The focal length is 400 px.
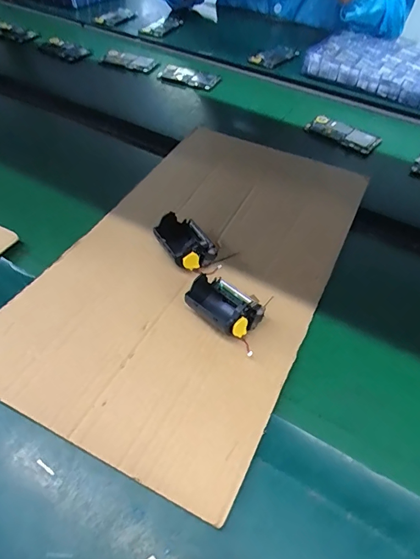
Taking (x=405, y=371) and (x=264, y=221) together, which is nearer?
(x=405, y=371)

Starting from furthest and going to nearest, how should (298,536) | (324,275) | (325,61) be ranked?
(325,61) → (324,275) → (298,536)

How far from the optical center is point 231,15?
3.509ft

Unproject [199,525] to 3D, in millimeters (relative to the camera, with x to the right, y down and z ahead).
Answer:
(-8, 188, 307)

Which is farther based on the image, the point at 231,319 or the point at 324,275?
the point at 324,275

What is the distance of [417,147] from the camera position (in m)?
0.666

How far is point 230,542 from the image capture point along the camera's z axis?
300mm

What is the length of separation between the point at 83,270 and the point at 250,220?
224 millimetres

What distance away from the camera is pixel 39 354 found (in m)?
0.392

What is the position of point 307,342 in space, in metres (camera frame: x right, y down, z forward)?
(0.103, 0.067, 0.425)

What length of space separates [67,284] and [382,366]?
0.352 m

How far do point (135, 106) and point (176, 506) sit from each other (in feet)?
2.321

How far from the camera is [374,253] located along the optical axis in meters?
0.513

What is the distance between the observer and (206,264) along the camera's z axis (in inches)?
18.90

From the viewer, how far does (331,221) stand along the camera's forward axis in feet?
1.754

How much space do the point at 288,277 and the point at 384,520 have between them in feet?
0.841

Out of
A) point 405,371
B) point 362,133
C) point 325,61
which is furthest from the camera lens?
point 325,61

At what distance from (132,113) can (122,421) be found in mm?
623

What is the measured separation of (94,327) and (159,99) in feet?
1.715

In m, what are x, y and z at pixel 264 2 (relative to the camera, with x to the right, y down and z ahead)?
(0.137, -0.694, 1.004)

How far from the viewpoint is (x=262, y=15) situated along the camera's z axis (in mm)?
1039

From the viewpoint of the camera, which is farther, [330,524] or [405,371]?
[405,371]

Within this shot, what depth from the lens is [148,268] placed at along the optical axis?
0.463m
